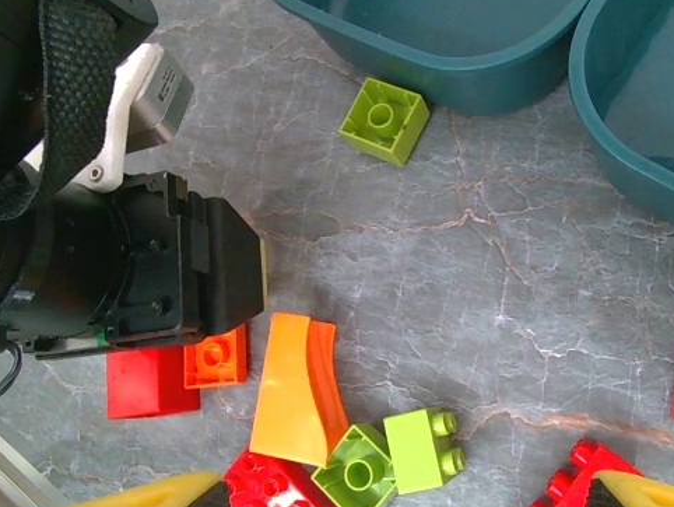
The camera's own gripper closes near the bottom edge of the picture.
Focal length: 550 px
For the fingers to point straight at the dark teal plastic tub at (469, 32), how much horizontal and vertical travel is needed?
right 3.3 cm; up 6.9 cm
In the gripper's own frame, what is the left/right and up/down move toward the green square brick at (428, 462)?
right 0.9 cm; down 8.6 cm
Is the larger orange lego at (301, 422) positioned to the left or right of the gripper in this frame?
left
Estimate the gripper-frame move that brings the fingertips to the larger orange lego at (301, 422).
left 4.5 cm; down 8.4 cm; forward 12.1 cm
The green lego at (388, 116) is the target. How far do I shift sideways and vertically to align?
left 0.9 cm; up 3.1 cm
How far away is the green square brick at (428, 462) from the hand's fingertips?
approx. 13.2 cm
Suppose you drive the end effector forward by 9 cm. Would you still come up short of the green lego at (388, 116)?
yes
